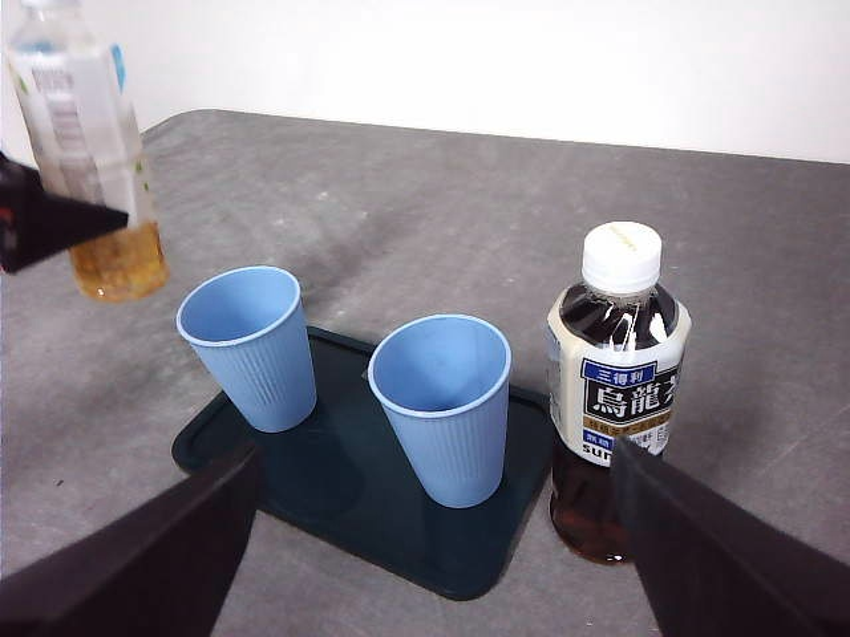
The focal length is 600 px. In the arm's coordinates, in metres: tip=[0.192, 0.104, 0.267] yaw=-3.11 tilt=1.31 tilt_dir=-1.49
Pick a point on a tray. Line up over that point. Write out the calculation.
Tray: at (334, 478)
Going straight down, the gripper lands: below the picture
Gap right in the picture: about -0.111 m
Gap up in the picture: about 0.187 m
Picture right, in the arm's axes = (cos(yaw), sin(yaw)) = (cos(-3.11), sin(-3.11)) = (-1.000, -0.032)
Picture up, in the arm's axes = (-sin(yaw), cos(yaw)) = (0.032, -1.000)
Move = gap right * picture right + gap up * picture up = -0.111 * (-1.000, -0.032) + 0.187 * (0.032, -1.000) = (0.117, -0.183) m
Target = tip + move = (0.192, 0.104) + (0.117, -0.183) = (0.309, -0.079) m
Length of the move = sqrt(0.117^2 + (-0.183)^2) = 0.217 m
Lined up before moving (within 0.02 m)? 0.217 >= 0.02, so no
